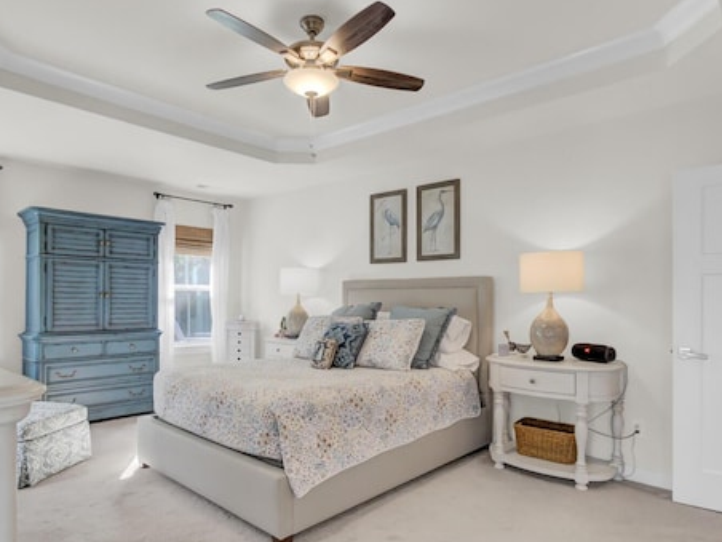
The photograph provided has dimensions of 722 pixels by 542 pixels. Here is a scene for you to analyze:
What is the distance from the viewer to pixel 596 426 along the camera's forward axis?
3.55 metres

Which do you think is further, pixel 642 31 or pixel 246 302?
pixel 246 302

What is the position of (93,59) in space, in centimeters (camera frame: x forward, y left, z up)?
(304, 163, 128)

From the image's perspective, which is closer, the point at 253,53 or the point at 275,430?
the point at 275,430

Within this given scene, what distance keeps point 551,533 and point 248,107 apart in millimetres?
3403

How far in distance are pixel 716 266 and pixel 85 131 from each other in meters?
4.34

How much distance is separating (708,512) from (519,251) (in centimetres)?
202

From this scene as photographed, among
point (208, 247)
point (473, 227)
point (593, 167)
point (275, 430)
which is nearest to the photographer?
point (275, 430)

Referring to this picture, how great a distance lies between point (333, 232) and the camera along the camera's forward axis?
17.8 feet

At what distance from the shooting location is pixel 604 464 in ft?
11.5

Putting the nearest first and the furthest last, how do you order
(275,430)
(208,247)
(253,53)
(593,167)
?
(275,430) → (253,53) → (593,167) → (208,247)

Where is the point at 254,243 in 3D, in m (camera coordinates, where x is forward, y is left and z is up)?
(6.35, 1.35, 0.34)

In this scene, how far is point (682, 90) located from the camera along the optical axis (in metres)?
3.11

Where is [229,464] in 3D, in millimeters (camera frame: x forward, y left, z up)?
(2617, 696, -1019)

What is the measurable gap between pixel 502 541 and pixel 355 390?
106 centimetres

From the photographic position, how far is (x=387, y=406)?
3038mm

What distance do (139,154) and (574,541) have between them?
425cm

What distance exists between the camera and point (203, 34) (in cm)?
279

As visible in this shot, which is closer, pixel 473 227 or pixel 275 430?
pixel 275 430

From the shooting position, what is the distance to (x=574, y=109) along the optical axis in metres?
3.40

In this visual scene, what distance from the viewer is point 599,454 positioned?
3.54m

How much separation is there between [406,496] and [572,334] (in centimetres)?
168

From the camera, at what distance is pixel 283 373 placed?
3345 mm
